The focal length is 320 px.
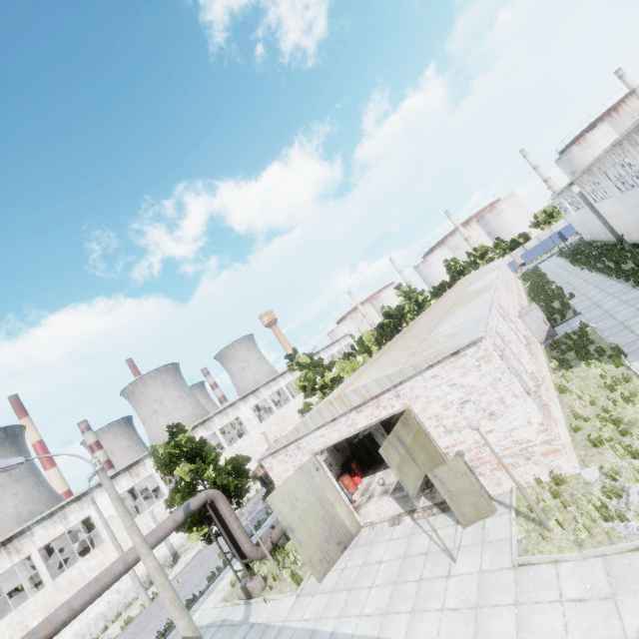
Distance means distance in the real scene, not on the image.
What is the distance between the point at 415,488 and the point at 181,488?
42.9 feet

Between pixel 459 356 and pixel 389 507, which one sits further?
pixel 389 507

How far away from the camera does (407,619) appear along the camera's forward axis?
29.2ft

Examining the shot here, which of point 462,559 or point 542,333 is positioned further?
point 542,333

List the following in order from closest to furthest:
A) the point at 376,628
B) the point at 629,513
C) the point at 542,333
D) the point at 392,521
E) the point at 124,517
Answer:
the point at 629,513 → the point at 376,628 → the point at 124,517 → the point at 392,521 → the point at 542,333

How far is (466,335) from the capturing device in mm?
11078

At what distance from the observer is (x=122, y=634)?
70.7ft

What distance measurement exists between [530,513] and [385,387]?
18.3 feet

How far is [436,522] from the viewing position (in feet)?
38.7

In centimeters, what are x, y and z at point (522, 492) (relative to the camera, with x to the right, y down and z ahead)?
(552, 471, 869)

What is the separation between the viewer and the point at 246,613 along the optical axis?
14.3m

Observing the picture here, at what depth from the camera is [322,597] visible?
1200 cm

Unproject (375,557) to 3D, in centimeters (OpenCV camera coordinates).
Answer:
(215, 907, 1216)

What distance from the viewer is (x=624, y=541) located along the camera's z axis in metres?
7.21

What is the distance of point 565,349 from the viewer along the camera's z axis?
695 inches

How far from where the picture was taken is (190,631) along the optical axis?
33.7ft

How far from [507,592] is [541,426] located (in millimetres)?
4606

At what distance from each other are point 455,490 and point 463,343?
15.9ft

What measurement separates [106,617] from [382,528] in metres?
26.3

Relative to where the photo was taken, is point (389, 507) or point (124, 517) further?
point (389, 507)

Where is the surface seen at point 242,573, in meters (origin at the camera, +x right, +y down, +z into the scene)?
(-4.14, 13.58, 17.08)

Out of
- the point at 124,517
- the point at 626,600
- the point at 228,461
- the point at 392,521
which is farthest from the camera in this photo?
the point at 228,461

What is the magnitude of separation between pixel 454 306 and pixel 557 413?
10.2 metres
